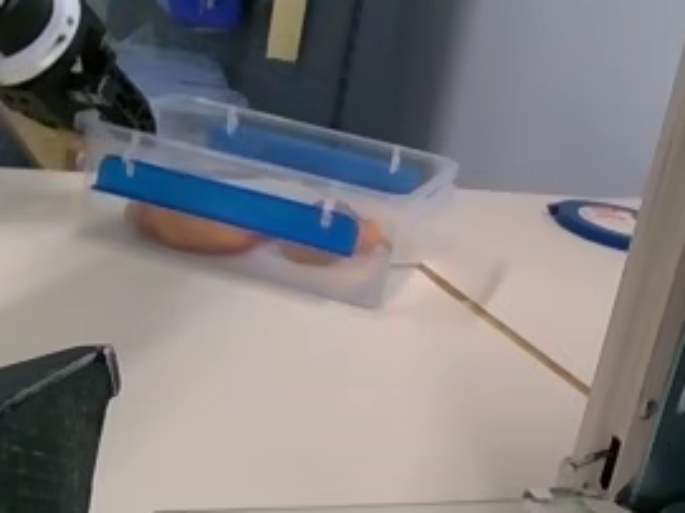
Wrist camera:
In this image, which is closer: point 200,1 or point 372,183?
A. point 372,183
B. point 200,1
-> A
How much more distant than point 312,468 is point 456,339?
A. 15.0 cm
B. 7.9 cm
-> A
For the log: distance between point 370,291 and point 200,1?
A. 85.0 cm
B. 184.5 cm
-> A
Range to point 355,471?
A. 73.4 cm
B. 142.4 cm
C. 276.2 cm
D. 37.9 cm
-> D
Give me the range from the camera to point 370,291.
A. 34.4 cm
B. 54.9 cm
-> B
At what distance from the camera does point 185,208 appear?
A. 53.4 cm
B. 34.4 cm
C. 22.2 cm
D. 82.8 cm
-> A
